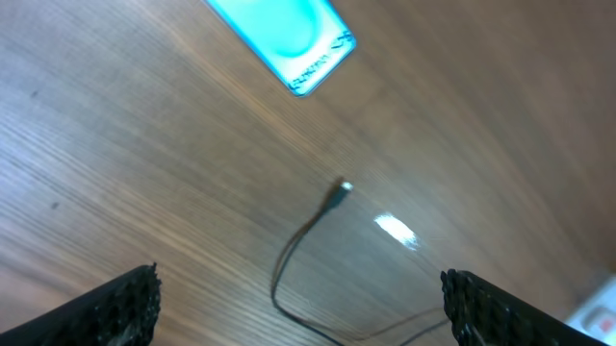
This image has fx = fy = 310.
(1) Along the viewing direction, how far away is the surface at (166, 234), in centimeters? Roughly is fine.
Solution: 30 cm
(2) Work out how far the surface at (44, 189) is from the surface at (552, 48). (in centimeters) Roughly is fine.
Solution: 50 cm
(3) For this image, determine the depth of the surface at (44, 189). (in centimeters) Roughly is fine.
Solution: 26 cm
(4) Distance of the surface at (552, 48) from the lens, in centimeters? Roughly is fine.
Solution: 32 cm
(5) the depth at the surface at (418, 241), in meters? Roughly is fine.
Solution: 0.37 m
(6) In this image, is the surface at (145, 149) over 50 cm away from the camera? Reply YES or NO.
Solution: NO
